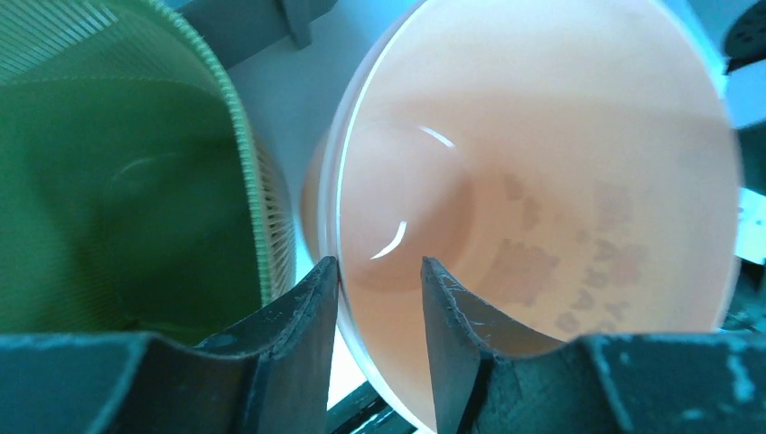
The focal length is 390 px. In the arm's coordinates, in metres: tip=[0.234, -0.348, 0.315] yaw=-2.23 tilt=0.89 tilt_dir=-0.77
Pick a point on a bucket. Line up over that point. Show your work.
Bucket: at (541, 181)
Spot straight below the gripper: (346, 235)
Offset right in the image ≈ 0.128 m
Offset up in the image ≈ 0.044 m
Image right, in the arm's axes = (cos(yaw), sin(yaw)) = (cos(-2.23), sin(-2.23)) = (-0.612, -0.790)
Image up, in the arm's axes = (-sin(yaw), cos(yaw)) = (0.790, -0.612)
Move = offset right * image right + offset up * image up = 0.128 * (-0.612, -0.790) + 0.044 * (0.790, -0.612) = (-0.044, -0.128) m
Goal = tip + move = (0.234, -0.348) + (-0.044, -0.128) = (0.190, -0.476) m
Length of the move = sqrt((-0.044)^2 + (-0.128)^2) = 0.135 m
Already lined up (within 0.02 m)? 0.135 >= 0.02, so no
